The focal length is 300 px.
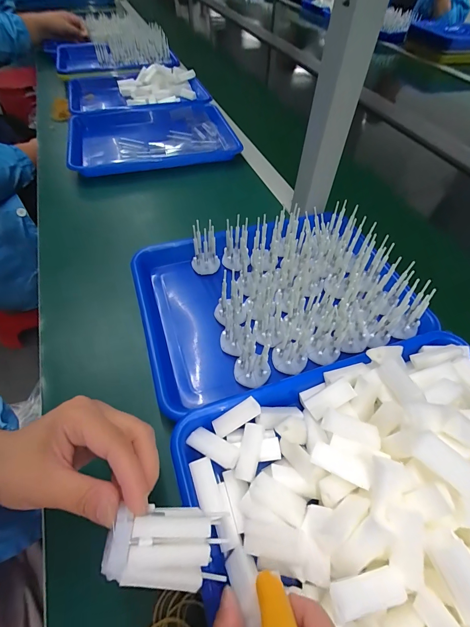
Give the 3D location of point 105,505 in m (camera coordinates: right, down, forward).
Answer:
(-0.076, 0.113, 0.180)

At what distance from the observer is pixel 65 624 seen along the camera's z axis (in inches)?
9.15

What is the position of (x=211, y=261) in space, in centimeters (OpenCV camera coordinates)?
(-3.2, -7.2, 42.1)

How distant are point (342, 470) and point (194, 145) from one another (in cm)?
64.4

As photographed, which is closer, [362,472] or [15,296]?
[362,472]

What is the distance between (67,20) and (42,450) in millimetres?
1405

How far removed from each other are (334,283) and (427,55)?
1.52 metres

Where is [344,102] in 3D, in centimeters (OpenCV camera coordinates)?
(13.4, -25.6, 37.1)

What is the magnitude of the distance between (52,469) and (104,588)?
13.1 centimetres

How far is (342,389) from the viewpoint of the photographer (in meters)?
0.28

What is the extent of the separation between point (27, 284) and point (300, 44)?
2.37 m

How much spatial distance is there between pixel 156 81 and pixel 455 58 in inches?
47.35

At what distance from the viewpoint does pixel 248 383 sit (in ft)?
1.06

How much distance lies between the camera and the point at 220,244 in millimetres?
446

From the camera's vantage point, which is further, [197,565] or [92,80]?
[92,80]

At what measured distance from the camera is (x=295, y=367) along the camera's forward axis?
1.104 ft

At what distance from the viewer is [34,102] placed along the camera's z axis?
1684mm

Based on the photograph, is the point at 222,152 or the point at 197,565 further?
the point at 222,152

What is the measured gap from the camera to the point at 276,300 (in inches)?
14.84

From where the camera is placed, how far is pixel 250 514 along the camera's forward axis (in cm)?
23.5

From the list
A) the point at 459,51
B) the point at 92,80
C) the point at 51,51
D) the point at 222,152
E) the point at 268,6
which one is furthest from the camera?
the point at 268,6

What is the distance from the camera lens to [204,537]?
18.1 cm

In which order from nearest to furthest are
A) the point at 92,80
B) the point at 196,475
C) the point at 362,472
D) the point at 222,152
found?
the point at 362,472
the point at 196,475
the point at 222,152
the point at 92,80
